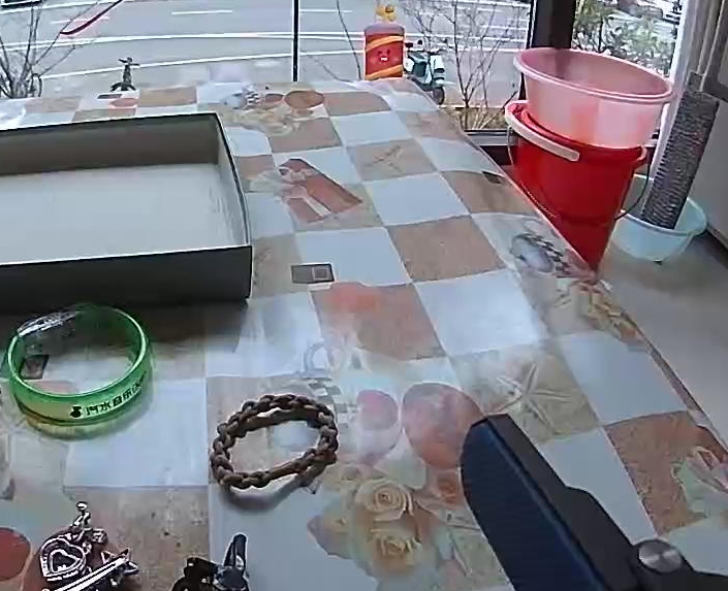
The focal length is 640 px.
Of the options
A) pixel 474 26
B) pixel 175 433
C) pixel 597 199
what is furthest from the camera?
pixel 474 26

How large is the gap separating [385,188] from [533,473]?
39.6 centimetres

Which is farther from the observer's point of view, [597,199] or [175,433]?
[597,199]

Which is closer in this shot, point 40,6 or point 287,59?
point 40,6

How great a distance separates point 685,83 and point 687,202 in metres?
0.315

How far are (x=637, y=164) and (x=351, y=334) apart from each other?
47.16 inches

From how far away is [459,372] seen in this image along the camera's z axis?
0.324m

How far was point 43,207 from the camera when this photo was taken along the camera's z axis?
16.25 inches

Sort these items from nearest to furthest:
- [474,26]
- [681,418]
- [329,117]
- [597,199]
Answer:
[681,418], [329,117], [597,199], [474,26]

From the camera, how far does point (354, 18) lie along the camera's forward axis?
1366 millimetres

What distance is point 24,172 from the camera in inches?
17.89

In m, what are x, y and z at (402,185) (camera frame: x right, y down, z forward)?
(0.030, -0.083, 0.481)

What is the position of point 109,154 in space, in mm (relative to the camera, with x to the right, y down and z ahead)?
(-203, -115, 474)

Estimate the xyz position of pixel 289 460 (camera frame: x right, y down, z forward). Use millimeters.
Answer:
(-30, 72, 272)

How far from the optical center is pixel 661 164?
1469 mm

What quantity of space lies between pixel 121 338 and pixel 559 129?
3.855 feet

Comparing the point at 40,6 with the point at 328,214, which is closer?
the point at 328,214

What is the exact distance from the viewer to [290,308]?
0.356 meters

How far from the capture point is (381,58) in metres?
1.442

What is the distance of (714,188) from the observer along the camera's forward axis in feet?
5.046

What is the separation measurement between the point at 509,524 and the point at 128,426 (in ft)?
0.722

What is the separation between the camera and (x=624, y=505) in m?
0.259

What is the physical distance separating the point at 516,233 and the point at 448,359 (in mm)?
140
